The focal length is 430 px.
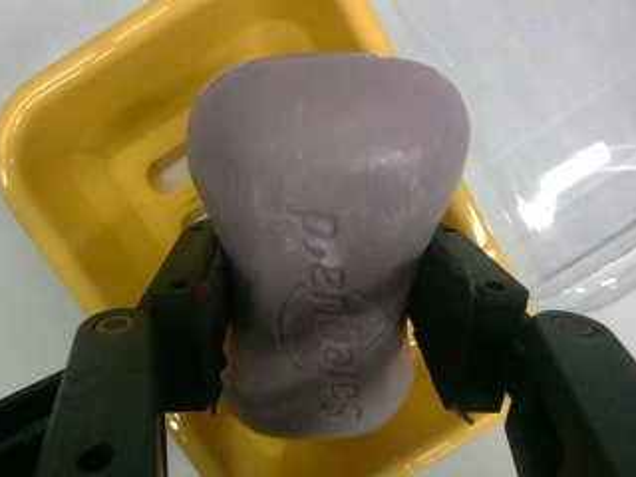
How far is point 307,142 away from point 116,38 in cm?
5.4

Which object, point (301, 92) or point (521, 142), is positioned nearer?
point (301, 92)

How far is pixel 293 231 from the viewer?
71 millimetres

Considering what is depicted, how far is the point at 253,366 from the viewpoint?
0.088 meters

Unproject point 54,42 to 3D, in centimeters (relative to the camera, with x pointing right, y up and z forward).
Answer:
(-7.8, 5.8, 12.1)

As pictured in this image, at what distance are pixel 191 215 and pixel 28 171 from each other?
1.67 inches

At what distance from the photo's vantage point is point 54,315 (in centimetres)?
13.1

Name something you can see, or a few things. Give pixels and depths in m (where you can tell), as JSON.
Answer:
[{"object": "clear lid", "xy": [573, 128]}, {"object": "yellow dish", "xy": [70, 150], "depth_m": 0.104}, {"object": "purple soap bar", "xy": [324, 239], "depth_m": 0.072}]

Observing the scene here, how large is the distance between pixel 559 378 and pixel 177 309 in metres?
0.057

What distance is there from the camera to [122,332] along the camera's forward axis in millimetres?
64

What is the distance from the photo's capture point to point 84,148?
10.8 centimetres

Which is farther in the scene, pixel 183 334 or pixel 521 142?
pixel 521 142

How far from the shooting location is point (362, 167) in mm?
68

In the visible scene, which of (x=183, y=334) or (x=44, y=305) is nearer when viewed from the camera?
(x=183, y=334)

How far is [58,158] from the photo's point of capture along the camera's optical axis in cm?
10.1

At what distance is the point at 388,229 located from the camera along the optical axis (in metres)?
0.073

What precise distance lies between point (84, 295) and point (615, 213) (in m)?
0.164

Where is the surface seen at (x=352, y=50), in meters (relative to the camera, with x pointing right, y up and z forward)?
(0.008, 0.044, 0.102)
